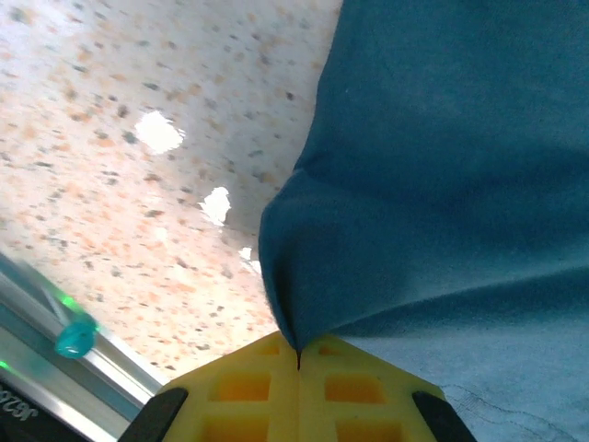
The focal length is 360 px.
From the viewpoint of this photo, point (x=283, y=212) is 103 millimetres away.
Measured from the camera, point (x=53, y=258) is 117 millimetres away.
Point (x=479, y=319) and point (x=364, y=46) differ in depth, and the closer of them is point (x=364, y=46).
